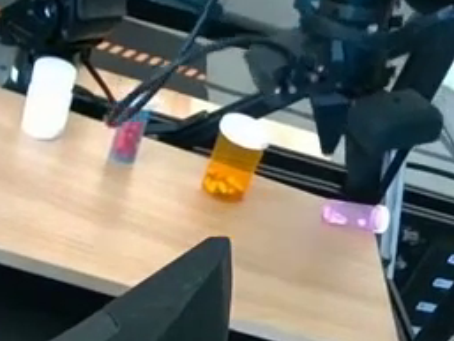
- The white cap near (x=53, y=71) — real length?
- 2.5 inches.
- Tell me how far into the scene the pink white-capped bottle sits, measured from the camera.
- 21.1 inches.
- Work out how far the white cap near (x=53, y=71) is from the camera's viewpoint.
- 17.8 inches.
